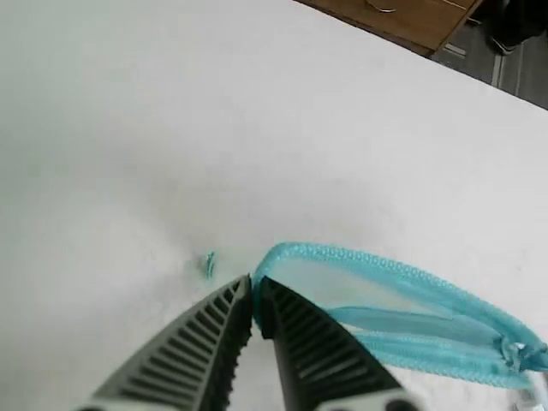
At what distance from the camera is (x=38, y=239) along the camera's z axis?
0.972ft

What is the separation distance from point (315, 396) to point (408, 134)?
0.330m

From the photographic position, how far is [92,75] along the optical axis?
1.128 ft

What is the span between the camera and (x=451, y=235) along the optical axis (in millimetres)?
343

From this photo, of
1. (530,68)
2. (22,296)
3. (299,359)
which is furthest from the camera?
(530,68)

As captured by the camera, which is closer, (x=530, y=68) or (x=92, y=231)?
(x=92, y=231)

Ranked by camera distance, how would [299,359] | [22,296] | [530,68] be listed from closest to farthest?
[299,359], [22,296], [530,68]

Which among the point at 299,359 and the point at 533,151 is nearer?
the point at 299,359

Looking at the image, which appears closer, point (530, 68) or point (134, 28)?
point (134, 28)

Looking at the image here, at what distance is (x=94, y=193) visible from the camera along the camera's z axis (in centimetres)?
31.2

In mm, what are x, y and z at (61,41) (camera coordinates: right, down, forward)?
(-192, -149, 351)

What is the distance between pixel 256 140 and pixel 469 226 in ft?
0.675

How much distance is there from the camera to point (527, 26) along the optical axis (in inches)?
52.64

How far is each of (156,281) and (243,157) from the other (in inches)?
4.98

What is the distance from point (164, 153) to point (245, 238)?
10.0cm

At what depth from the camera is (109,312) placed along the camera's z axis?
11.35 inches

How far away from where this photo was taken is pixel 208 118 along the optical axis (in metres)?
0.346

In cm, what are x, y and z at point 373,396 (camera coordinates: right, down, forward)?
(2.0, 3.9, 7.9)

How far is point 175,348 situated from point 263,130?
10.90 inches

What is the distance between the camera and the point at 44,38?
349mm

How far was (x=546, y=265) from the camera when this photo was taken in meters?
0.346

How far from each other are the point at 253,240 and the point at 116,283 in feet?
0.363

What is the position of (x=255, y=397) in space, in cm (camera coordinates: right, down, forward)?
(-1.4, 14.8, 30.0)
